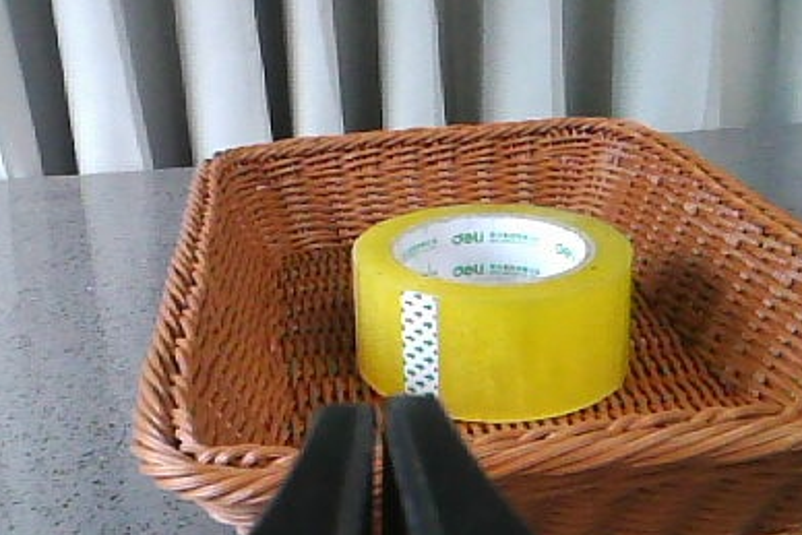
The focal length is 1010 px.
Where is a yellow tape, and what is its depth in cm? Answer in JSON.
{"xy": [488, 304], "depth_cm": 34.9}
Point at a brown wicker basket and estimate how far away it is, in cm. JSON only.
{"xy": [796, 381], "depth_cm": 35.0}
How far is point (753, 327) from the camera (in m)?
0.382
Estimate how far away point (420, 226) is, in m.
0.424
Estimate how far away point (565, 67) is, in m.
0.766
